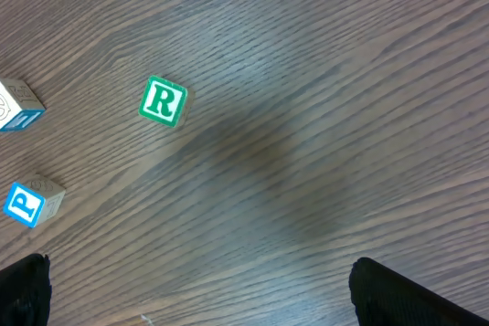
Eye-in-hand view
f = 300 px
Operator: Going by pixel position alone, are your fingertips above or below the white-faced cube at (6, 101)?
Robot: Below.
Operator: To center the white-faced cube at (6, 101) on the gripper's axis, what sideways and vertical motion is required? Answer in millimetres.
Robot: Left 152 millimetres, up 21 millimetres.
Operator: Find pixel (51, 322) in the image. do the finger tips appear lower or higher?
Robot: Higher.
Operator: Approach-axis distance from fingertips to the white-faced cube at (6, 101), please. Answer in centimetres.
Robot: Roughly 14.7 centimetres.
